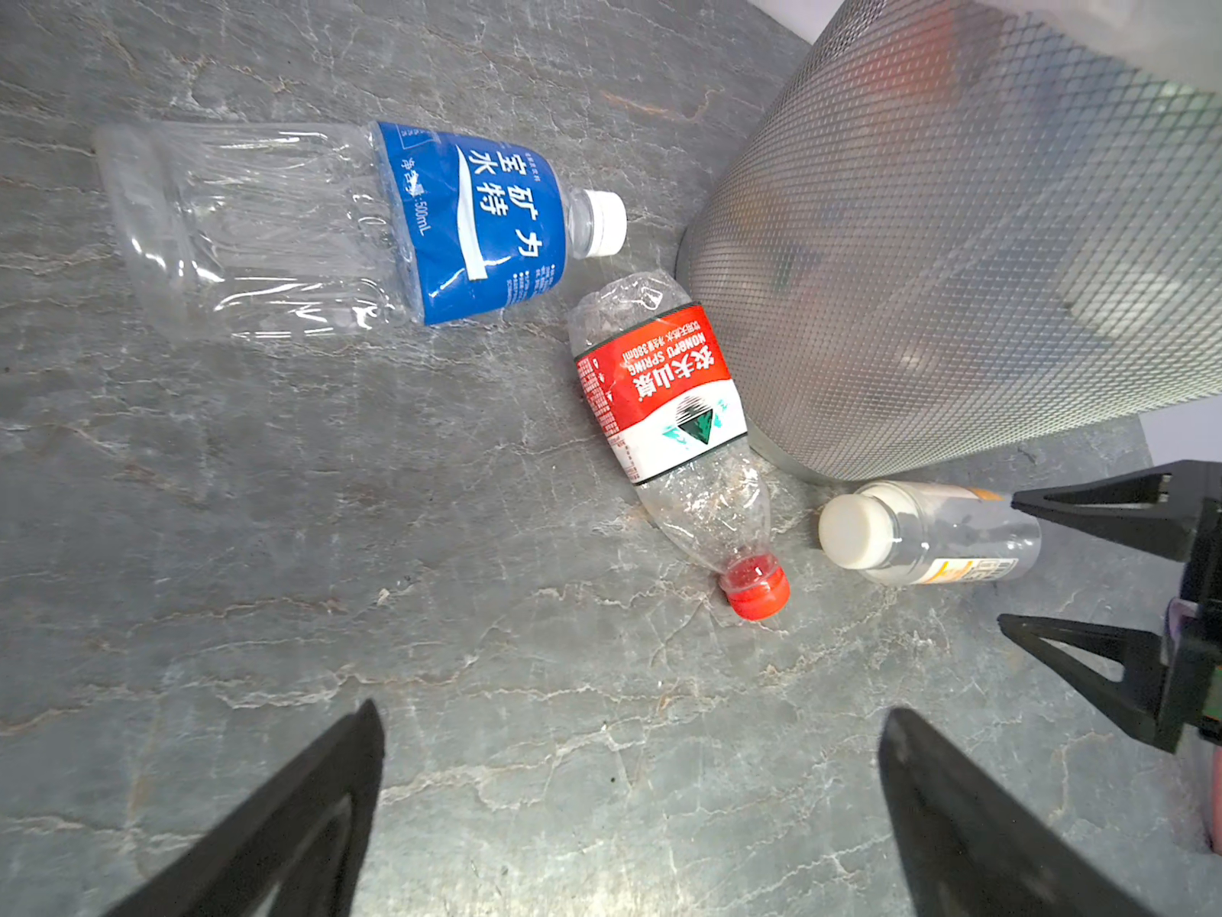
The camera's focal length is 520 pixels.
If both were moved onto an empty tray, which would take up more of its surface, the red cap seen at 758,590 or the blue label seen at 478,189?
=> The blue label
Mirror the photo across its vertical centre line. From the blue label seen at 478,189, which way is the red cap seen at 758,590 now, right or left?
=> Left
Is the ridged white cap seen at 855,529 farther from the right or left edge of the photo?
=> Left
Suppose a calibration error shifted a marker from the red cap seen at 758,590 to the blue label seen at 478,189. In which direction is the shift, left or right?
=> Left
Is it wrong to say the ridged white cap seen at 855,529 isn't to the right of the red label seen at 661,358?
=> Yes
